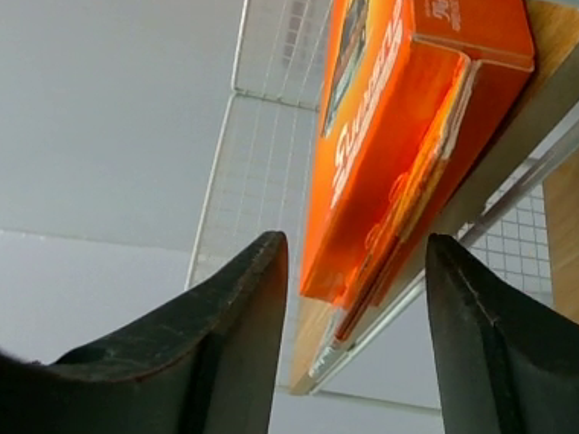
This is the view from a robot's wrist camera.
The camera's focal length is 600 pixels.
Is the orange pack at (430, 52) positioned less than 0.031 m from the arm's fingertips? no
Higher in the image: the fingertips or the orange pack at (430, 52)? the orange pack at (430, 52)
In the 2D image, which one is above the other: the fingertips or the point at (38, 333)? the fingertips
